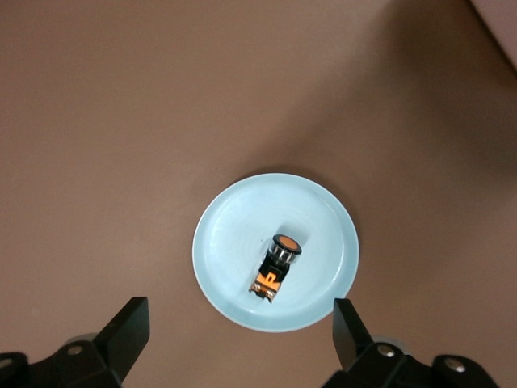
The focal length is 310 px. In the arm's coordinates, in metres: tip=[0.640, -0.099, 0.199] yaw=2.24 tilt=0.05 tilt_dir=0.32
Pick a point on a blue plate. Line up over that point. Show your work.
Blue plate: at (266, 205)
Spot straight below the gripper: (255, 228)
Gap right in the picture ≈ 0.013 m
Gap up in the picture ≈ 0.026 m
Picture right, in the arm's axes = (cos(yaw), sin(yaw)) = (cos(2.24), sin(2.24)) = (-0.620, 0.784)
Picture up, in the arm's axes = (-sin(yaw), cos(yaw)) = (-0.784, -0.620)
Move = gap right × picture right + gap up × picture up = 0.013 × (-0.620, 0.784) + 0.026 × (-0.784, -0.620) = (-0.028, -0.006) m
Goal = tip + move = (0.640, -0.099) + (-0.028, -0.006) = (0.612, -0.105) m
Distance to move = √((-0.028)² + (-0.006)²) = 0.029 m
Lined up before the move (within 0.02 m)? 0.029 ≥ 0.02, so no
